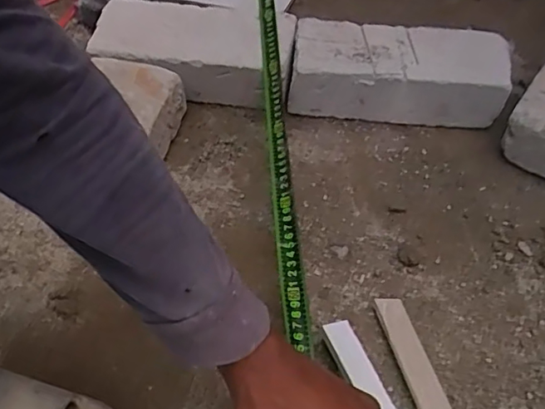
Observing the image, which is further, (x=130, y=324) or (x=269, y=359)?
(x=130, y=324)

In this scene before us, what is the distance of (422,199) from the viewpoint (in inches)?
24.66

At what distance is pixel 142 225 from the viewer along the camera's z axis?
30.9cm

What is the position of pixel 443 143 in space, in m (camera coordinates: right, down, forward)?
(0.219, -0.078, 0.689)

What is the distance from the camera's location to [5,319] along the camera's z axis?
524 mm

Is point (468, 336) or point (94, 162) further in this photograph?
point (468, 336)

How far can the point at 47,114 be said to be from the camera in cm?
28.2

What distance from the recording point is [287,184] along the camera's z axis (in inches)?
21.49

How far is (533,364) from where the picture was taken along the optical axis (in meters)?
0.49

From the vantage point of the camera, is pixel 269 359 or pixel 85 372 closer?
pixel 269 359

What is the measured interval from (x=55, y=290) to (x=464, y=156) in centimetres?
50.1

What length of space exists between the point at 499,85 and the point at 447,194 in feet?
0.51

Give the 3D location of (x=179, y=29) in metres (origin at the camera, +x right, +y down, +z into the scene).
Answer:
(-0.117, -0.222, 0.680)

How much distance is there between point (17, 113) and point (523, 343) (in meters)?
0.47

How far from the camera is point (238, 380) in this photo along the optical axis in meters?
0.33

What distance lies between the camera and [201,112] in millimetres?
710

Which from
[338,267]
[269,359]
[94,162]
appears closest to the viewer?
[94,162]

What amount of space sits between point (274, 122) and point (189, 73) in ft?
0.49

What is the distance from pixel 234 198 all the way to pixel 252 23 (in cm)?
24.6

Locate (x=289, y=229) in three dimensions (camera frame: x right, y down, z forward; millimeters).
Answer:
(16, 23, 514)

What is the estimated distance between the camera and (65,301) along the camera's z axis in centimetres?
52.8

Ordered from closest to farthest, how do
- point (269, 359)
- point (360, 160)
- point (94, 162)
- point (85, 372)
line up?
point (94, 162) → point (269, 359) → point (85, 372) → point (360, 160)

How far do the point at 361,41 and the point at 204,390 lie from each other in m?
0.46
